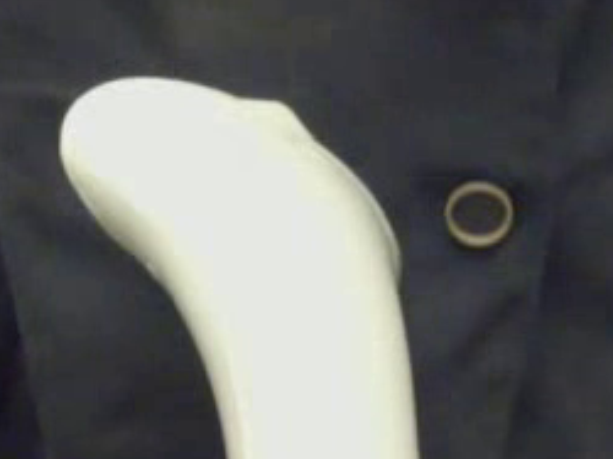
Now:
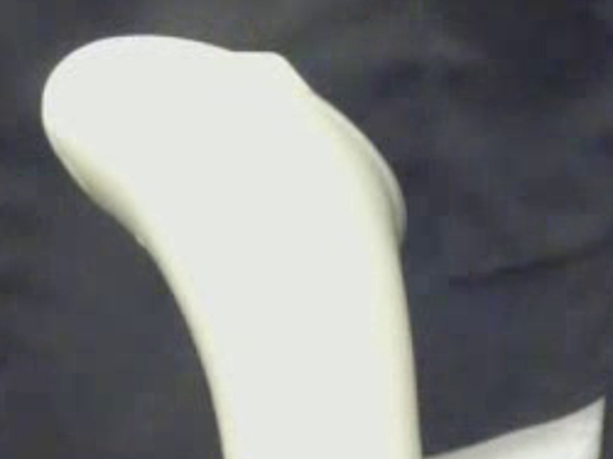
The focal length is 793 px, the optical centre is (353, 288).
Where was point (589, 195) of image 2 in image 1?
out of view
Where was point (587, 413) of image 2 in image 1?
out of view
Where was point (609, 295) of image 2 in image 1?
out of view
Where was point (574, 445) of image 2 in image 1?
out of view
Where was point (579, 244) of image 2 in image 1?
out of view
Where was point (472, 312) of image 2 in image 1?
out of view
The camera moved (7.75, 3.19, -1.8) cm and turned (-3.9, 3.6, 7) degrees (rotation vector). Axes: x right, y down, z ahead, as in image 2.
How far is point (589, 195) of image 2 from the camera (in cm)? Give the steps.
In image 1: out of view, so can't triangulate
Estimated depth ~ 32.1 cm
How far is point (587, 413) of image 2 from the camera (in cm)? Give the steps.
In image 1: out of view, so can't triangulate
Estimated depth ~ 36.4 cm
